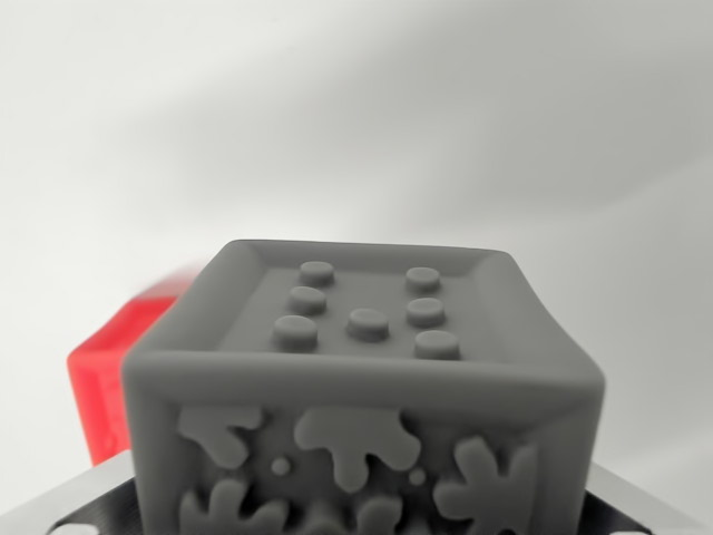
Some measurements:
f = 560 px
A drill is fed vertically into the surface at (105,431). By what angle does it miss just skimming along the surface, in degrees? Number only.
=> 82
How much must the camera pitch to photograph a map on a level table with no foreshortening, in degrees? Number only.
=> 17
